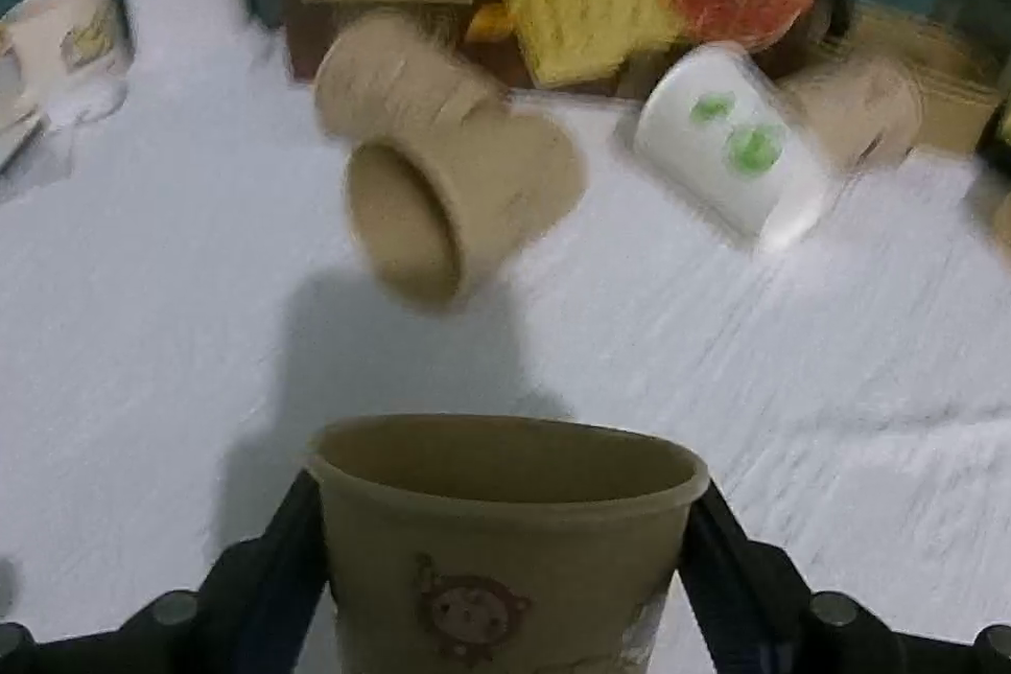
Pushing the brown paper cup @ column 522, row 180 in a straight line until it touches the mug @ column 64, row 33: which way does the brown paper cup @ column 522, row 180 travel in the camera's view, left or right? left
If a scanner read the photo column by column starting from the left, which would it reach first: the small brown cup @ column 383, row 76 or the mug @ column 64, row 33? the mug
